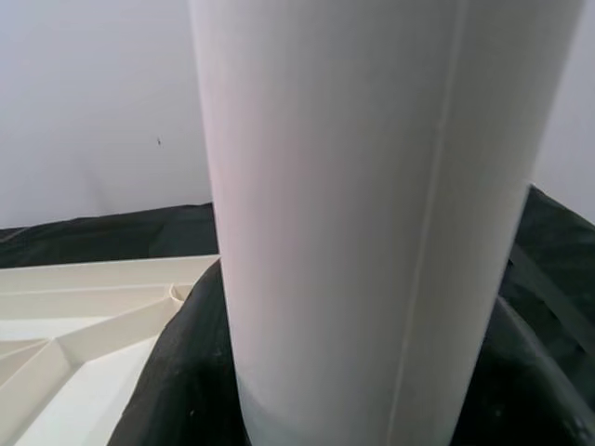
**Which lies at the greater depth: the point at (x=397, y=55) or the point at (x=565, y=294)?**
the point at (x=565, y=294)

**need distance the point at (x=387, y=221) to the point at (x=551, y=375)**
~40 millimeters

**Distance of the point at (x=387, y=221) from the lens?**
~51 millimeters

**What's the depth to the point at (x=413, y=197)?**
~50 millimeters

